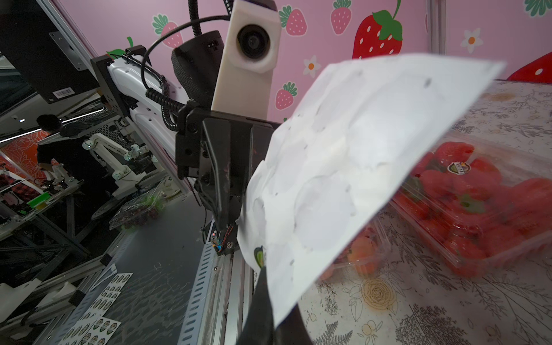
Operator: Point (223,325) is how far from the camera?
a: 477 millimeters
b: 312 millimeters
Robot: b
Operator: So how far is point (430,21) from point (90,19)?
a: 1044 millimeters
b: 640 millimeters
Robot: a
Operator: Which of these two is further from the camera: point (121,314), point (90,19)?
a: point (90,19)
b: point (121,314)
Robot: a
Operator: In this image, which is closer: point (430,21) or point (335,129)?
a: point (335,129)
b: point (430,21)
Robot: a
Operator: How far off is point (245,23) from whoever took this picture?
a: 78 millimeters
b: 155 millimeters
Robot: b
